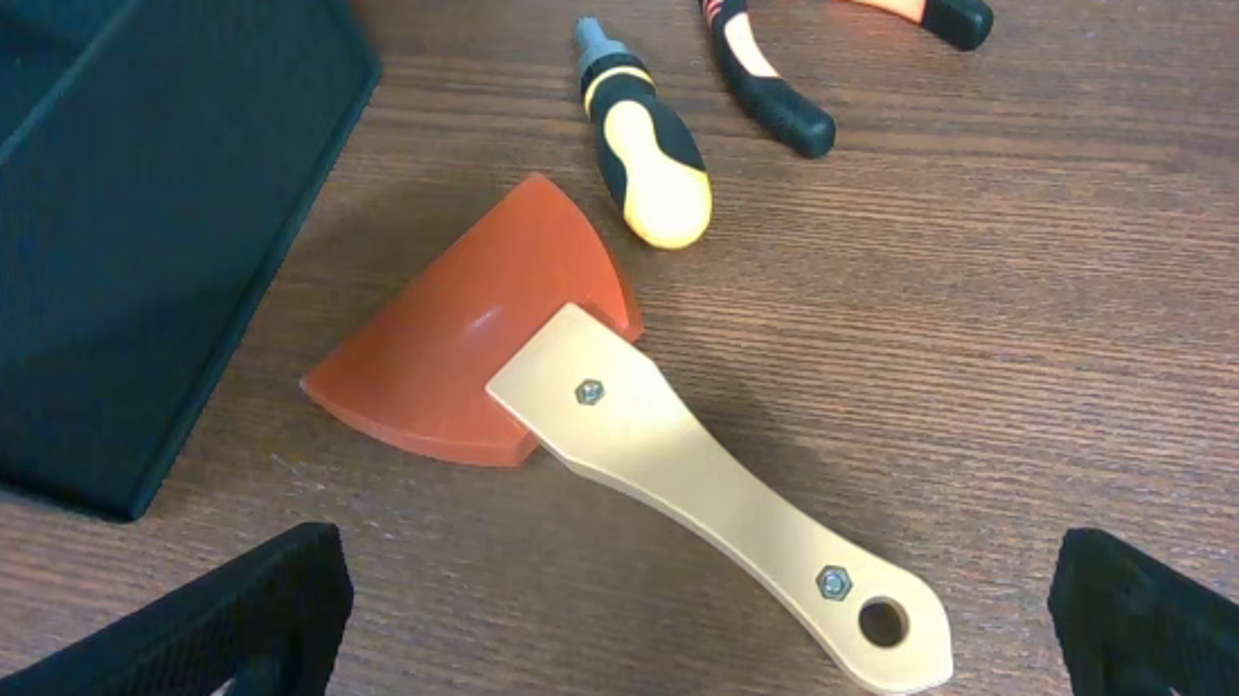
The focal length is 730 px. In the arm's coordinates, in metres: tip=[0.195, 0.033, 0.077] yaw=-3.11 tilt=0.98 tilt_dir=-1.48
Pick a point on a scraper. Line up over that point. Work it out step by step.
Scraper: pixel (537, 366)
Where the gripper would land: (733, 645)
Offset right in the picture ~ -0.051 m
Offset up in the picture ~ 0.067 m
Picture right, in the arm's axes = (cos(yaw), sin(yaw)) = (cos(-3.11), sin(-3.11)) = (-1.000, -0.032)
Picture up, in the arm's axes = (-sin(yaw), cos(yaw)) = (0.032, -1.000)
Move = offset right * picture right + offset up * picture up = -0.051 * (-1.000, -0.032) + 0.067 * (0.032, -1.000) = (0.053, -0.065) m
Goal = tip + move = (0.195, 0.033) + (0.053, -0.065) = (0.248, -0.032) m
Distance to move = sqrt(0.053**2 + (-0.065)**2) = 0.084 m
Lined up before moving (within 0.02 m)? 0.084 >= 0.02, so no
